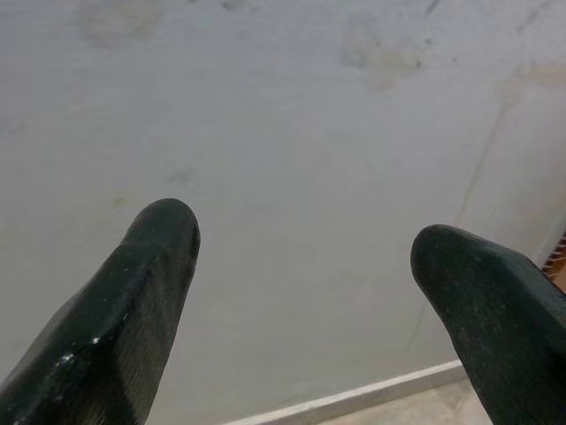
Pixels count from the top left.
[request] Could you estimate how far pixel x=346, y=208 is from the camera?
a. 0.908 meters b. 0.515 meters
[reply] b
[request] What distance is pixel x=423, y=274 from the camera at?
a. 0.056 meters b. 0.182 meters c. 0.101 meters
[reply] c
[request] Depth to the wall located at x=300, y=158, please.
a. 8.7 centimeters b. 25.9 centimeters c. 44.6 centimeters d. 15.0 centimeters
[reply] c
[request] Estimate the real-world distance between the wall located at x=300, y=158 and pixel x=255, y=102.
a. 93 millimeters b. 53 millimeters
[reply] a
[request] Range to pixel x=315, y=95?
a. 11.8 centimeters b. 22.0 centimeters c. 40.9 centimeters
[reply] c
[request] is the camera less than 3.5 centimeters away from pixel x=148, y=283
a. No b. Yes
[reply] a
